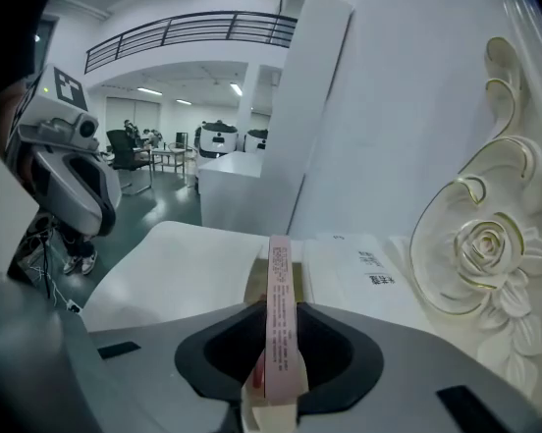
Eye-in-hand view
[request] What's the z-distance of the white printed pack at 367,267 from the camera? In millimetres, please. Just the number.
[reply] 148
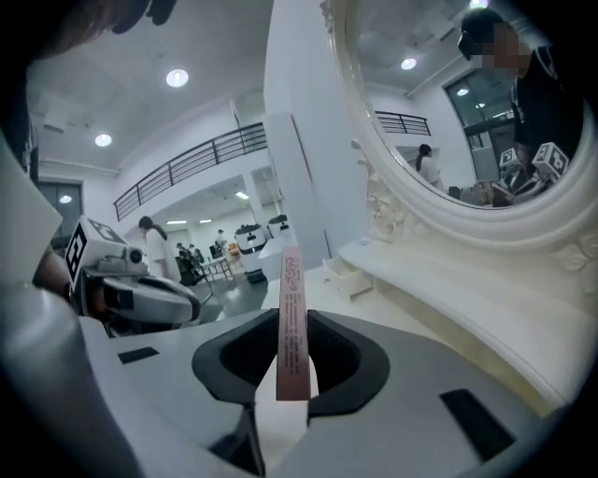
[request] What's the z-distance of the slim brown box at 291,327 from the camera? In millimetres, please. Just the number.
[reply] 98
